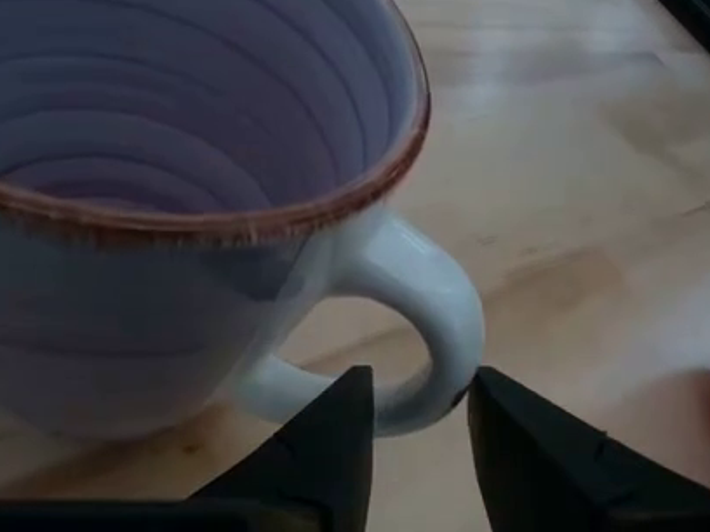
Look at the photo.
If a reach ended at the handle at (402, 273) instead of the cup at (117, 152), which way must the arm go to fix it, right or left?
left
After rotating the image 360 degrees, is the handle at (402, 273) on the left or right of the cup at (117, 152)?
right
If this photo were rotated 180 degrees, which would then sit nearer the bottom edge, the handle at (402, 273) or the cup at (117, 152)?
the cup
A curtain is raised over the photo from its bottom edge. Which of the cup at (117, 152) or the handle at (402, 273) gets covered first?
the handle
